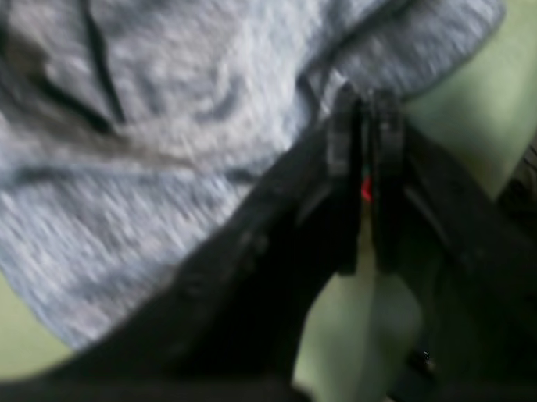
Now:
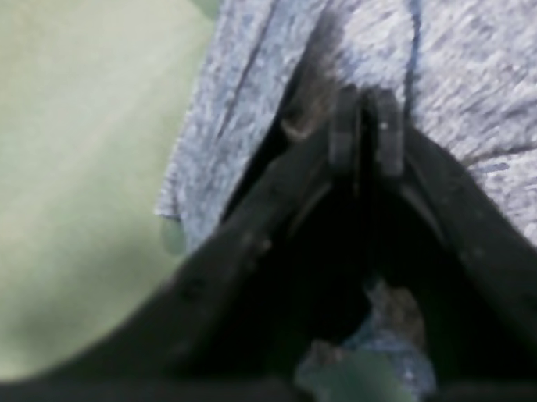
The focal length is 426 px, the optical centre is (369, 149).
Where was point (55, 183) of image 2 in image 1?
out of view
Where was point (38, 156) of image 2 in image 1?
out of view
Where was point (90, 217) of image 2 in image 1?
out of view
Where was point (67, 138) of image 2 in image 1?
out of view
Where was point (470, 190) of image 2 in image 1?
on the gripper
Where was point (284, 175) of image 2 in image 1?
on the gripper
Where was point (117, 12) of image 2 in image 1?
out of view
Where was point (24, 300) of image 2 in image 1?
out of view
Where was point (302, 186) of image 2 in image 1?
on the gripper
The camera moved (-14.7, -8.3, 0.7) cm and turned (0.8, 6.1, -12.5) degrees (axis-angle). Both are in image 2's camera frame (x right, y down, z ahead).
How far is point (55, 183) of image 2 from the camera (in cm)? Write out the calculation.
In image 1: out of view, so can't triangulate
Depth ≈ 12.7 cm
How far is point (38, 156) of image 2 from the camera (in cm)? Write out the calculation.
In image 1: out of view, so can't triangulate
Depth ≈ 12.7 cm
